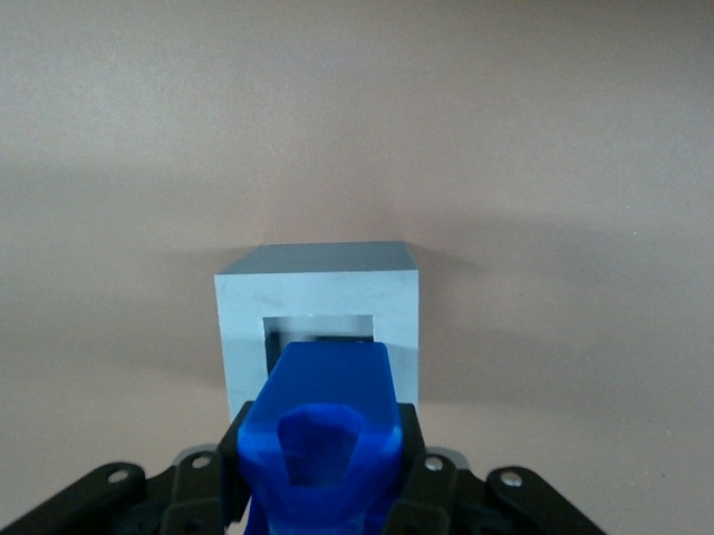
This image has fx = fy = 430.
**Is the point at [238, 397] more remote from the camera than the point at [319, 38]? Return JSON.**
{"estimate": false}

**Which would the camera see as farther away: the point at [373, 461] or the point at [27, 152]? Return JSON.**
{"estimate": "point at [27, 152]"}

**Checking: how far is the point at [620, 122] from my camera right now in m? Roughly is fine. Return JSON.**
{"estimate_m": 0.25}

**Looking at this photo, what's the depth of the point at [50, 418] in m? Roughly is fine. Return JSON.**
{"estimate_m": 0.29}

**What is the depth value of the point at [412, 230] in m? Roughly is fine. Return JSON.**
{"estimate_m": 0.26}

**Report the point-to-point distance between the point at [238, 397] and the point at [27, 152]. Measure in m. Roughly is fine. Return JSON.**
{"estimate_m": 0.20}

